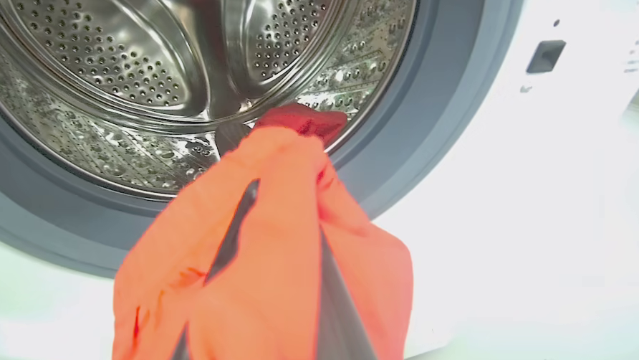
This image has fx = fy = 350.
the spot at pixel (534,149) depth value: 0.298 m
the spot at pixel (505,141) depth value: 0.298 m
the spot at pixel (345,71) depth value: 0.557 m
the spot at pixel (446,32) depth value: 0.243 m
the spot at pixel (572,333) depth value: 0.632 m
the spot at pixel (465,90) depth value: 0.245 m
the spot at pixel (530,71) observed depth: 0.257 m
